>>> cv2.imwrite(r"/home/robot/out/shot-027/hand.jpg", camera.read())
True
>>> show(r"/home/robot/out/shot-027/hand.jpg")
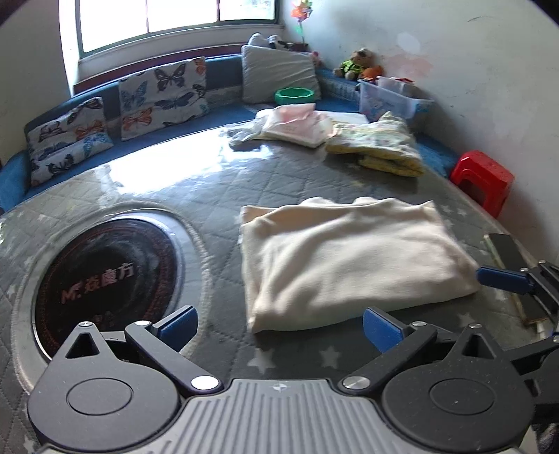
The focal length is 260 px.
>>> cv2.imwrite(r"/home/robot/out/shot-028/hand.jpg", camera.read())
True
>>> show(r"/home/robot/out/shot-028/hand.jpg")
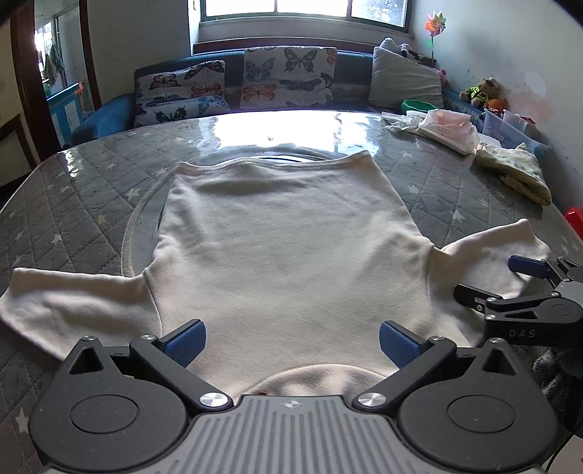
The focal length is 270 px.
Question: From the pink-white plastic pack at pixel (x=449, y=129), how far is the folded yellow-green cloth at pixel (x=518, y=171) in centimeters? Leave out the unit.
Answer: 16.8

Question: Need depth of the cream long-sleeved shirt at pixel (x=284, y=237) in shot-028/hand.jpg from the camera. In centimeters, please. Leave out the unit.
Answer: 27.0

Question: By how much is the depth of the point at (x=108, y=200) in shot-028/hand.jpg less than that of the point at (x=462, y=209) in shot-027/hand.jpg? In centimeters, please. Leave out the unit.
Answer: 5.9

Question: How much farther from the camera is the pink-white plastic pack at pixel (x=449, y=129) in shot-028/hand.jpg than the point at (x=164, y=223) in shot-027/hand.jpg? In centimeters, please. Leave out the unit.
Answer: 12.0

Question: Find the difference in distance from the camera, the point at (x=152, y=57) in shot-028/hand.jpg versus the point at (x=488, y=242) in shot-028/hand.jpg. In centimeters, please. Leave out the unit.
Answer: 106.5

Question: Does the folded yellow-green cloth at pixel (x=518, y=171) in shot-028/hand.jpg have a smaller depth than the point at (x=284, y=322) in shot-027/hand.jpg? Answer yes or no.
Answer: no

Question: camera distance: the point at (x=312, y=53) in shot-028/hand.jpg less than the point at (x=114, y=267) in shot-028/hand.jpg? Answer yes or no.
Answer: no

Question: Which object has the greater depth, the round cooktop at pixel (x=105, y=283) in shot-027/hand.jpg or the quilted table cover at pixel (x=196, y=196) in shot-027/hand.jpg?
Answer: quilted table cover

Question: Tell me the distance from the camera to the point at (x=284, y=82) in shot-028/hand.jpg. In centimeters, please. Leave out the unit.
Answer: 148.1

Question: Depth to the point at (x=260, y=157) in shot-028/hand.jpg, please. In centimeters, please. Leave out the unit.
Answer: 38.6

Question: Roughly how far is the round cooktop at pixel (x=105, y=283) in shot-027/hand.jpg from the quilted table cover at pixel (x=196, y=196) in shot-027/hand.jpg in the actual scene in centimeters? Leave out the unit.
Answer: 18.2

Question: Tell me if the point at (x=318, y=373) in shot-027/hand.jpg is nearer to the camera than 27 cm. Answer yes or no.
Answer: yes

